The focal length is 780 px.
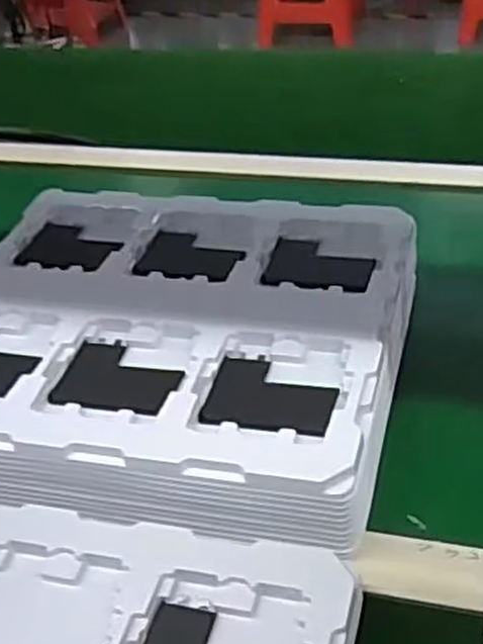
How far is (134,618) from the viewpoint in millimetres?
389

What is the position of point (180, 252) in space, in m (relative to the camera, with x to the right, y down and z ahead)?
(-0.045, -0.052, 0.598)

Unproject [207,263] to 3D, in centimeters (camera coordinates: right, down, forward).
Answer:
(-2.4, -4.3, 57.8)

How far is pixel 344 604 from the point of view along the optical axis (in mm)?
378

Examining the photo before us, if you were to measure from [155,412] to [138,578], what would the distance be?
0.10 meters

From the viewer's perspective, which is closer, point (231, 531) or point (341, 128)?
point (231, 531)

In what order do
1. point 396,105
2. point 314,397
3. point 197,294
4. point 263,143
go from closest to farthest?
point 314,397 < point 197,294 < point 396,105 < point 263,143

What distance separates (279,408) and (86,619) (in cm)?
15.4

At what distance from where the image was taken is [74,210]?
0.67 metres

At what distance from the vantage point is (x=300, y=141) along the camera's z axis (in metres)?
1.09

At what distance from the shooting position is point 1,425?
1.521ft

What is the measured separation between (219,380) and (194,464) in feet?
0.24

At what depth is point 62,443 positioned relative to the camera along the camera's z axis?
444mm

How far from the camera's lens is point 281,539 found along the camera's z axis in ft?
1.33

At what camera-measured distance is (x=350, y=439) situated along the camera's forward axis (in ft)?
1.37

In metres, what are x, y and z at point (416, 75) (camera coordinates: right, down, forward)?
(0.214, -0.300, 0.957)

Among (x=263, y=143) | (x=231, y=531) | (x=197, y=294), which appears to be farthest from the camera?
(x=263, y=143)

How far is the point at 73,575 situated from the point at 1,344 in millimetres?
187

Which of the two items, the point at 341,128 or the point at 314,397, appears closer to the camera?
the point at 314,397

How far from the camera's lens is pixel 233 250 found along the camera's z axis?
594 mm

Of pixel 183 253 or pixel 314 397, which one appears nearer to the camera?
pixel 314 397

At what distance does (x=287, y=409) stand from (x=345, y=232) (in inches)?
7.36

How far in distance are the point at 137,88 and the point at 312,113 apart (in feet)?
0.89
